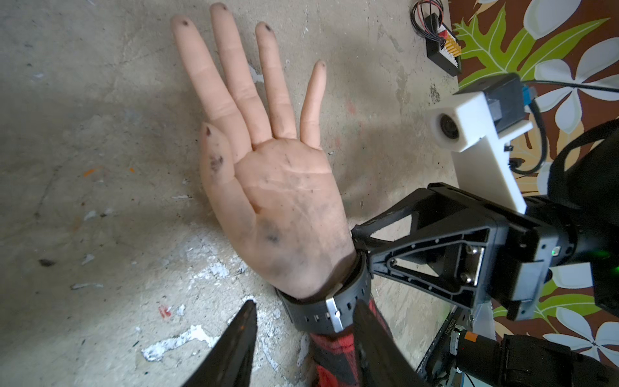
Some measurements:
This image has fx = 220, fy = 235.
- Relative to the gripper, is the sleeve seen at (334, 348) on the right? Format: JSON
- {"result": true}
- If the watch seen at (325, 316) were moved to the right, would it end up farther from the gripper? Format: JSON
- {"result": true}
- As seen in this image, should the gripper go down or up to get clear of the sleeve seen at (334, 348)? Format: JSON
- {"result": "up"}
